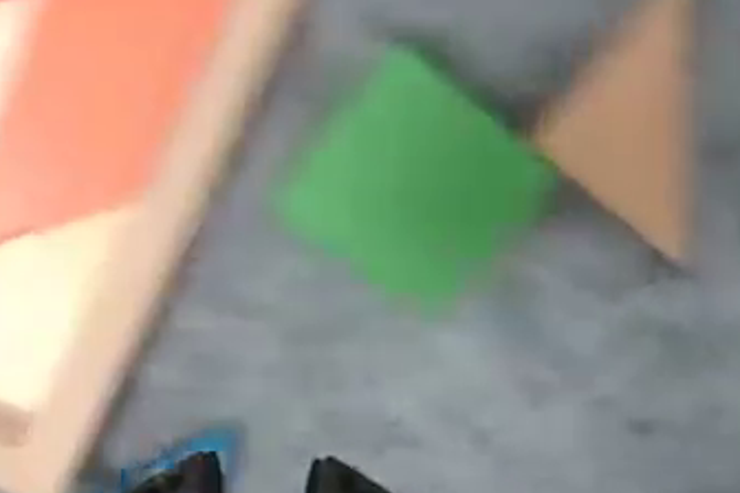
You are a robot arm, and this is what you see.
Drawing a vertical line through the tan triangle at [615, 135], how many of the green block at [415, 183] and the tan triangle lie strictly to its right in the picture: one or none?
None
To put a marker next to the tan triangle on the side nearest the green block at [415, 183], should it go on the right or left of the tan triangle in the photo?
Left
